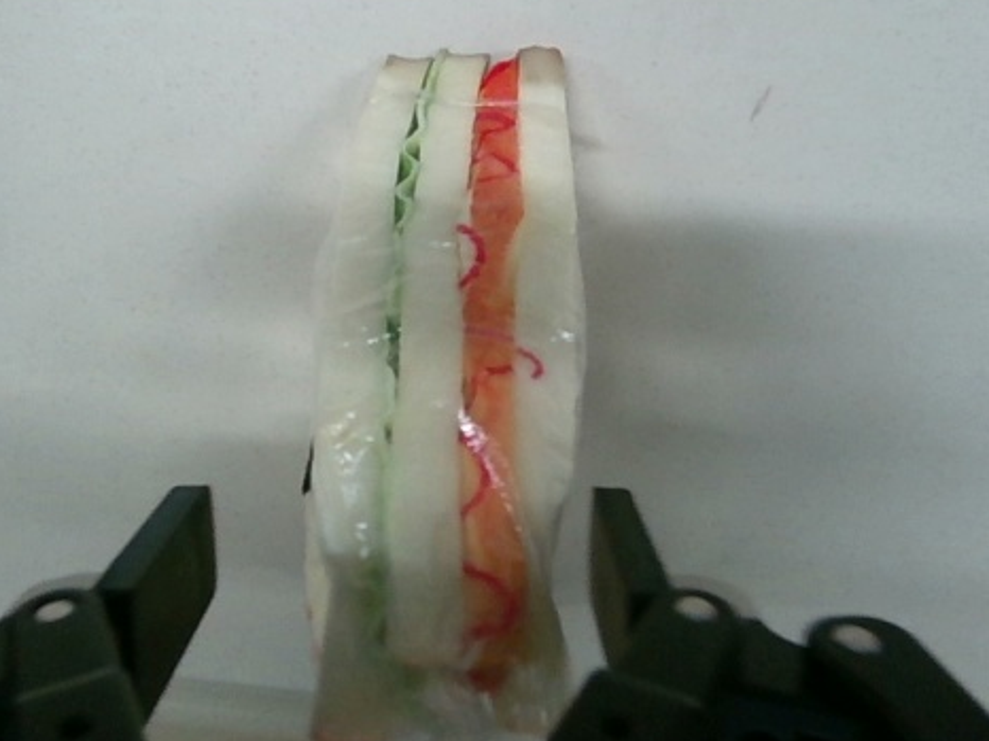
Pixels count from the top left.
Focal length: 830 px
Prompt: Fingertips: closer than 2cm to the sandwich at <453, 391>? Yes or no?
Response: No

